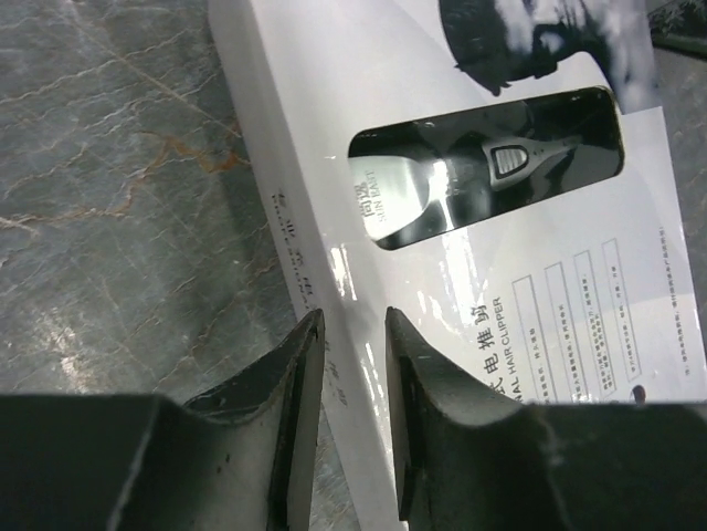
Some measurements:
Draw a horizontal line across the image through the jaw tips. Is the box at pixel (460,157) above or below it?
above
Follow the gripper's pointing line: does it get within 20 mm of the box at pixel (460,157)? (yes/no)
no
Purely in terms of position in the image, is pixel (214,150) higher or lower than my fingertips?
higher
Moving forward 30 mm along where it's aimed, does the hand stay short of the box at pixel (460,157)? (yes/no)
yes
